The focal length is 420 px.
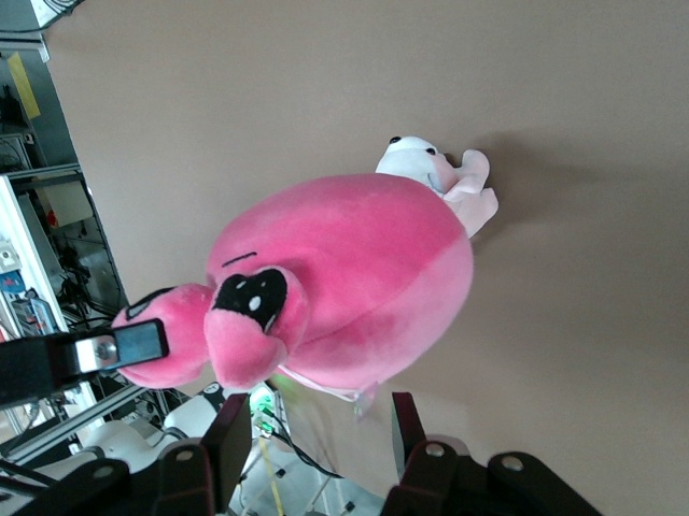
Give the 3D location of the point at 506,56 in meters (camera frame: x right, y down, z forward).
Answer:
(0.191, -0.244, 0.495)

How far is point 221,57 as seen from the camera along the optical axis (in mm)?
789

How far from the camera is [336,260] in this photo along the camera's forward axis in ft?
0.632

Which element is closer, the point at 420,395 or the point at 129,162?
the point at 420,395

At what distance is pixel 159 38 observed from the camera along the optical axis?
883mm

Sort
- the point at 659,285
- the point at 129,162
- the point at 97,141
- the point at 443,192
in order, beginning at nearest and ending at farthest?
the point at 443,192
the point at 659,285
the point at 129,162
the point at 97,141

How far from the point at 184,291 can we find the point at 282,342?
64 mm

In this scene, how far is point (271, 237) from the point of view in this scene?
199 millimetres

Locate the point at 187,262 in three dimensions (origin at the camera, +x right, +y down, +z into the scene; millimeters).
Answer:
(-434, 9, 1133)

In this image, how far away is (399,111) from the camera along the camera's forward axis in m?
0.603

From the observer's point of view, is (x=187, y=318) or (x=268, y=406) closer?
(x=187, y=318)

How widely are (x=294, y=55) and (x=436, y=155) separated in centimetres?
36.3

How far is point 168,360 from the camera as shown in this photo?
0.651 ft

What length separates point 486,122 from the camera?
1.756ft

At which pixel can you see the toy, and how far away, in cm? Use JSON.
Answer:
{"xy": [345, 280], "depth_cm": 19.1}

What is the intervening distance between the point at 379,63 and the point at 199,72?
17.09 inches

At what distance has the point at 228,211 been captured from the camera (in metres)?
0.938

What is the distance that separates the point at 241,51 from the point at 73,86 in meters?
0.760
